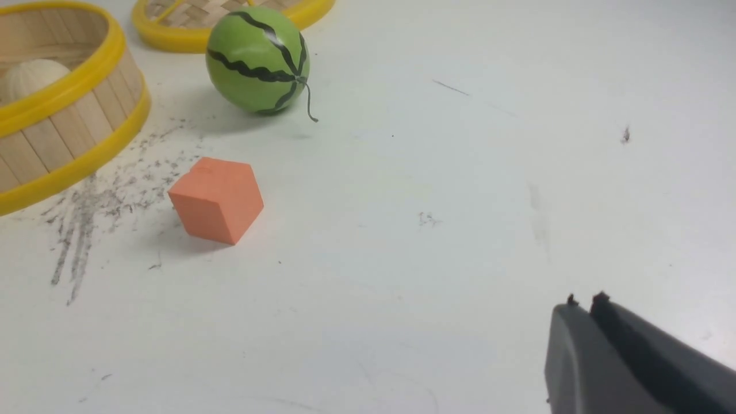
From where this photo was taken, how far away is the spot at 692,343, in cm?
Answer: 23.6 cm
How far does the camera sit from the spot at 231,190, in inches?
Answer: 11.8 in
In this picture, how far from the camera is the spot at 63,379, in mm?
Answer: 258 mm
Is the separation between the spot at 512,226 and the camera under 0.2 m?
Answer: Nope
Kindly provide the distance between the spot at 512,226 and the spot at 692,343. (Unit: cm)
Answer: 10.4 cm
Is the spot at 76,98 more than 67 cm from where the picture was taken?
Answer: Nope
